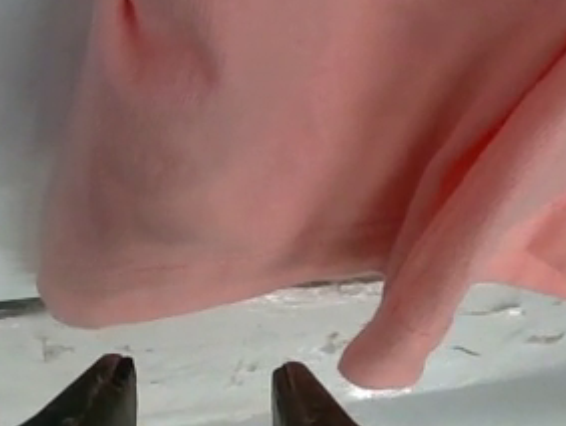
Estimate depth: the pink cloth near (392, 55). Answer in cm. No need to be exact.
Roughly 15 cm
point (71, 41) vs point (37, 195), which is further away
Point (37, 195)
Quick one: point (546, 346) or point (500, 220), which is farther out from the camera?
Point (546, 346)
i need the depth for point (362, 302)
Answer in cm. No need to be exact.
Roughly 24 cm
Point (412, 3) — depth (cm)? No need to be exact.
Roughly 14 cm
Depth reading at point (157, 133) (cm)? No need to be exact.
Roughly 13 cm
